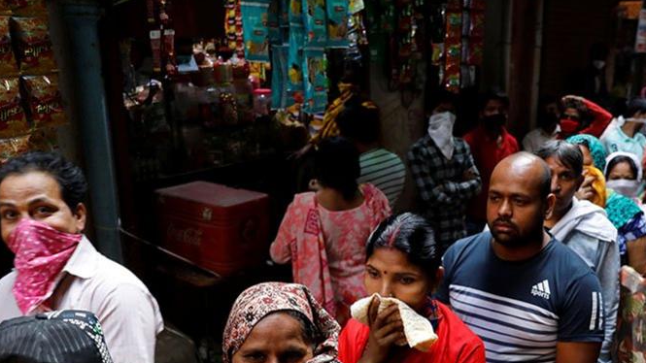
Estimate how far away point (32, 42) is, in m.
2.885
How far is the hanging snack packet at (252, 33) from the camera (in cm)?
373.6
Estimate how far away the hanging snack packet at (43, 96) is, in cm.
295.9
